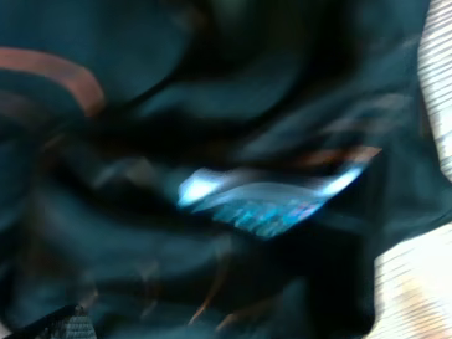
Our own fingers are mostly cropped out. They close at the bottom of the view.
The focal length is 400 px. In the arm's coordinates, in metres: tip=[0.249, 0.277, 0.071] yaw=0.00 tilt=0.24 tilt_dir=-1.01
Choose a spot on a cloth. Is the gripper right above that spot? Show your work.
Cloth: at (221, 63)
Going straight down, the gripper lands at: (255, 156)
Offset right in the image ≈ -0.010 m
Offset up in the image ≈ 0.036 m
Image right, in the arm's axes = (cos(yaw), sin(yaw)) = (cos(0.00), sin(0.00)) = (1.000, 0.000)
Image up, in the arm's axes = (-sin(yaw), cos(yaw)) = (0.000, 1.000)
Move = offset right × image right + offset up × image up = -0.010 × (1.000, 0.000) + 0.036 × (0.000, 1.000) = (-0.010, 0.036) m
Goal = tip + move = (0.249, 0.277) + (-0.010, 0.036) = (0.239, 0.313) m
Distance to move = √((-0.010)² + 0.036²) = 0.037 m
Lined up (within 0.02 m)? 0.037 ≥ 0.02, so no
